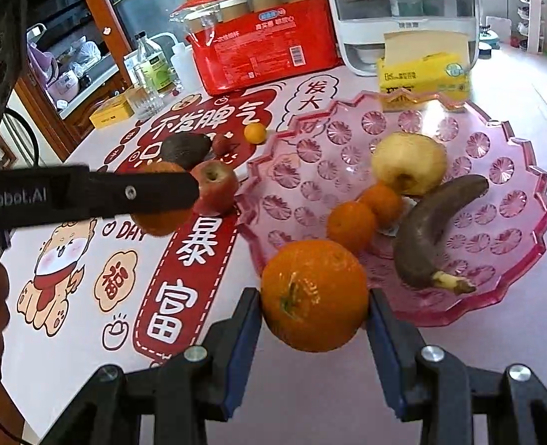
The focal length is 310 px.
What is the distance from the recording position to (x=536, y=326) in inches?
6.60

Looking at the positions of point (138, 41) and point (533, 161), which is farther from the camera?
point (138, 41)

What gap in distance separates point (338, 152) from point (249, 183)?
0.114 m

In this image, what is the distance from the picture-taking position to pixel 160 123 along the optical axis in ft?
2.074

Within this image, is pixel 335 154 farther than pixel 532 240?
Yes

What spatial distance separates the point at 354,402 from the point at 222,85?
0.602 m

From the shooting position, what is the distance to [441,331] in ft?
0.664

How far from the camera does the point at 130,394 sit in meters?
0.069

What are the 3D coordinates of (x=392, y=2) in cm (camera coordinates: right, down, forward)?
(17.8, -35.2, 36.4)

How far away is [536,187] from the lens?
0.178 meters

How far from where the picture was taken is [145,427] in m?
0.222

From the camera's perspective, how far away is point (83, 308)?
34.5cm

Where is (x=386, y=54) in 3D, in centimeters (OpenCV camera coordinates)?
(16.7, -26.0, 39.2)

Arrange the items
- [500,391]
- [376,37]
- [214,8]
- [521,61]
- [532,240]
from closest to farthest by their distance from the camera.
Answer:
[500,391]
[532,240]
[376,37]
[214,8]
[521,61]

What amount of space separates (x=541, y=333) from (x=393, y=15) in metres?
0.477

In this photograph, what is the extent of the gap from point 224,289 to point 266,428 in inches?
5.57

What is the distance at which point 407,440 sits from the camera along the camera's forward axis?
6.32 inches

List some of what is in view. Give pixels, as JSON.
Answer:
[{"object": "pink scalloped glass bowl", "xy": [526, 193]}]
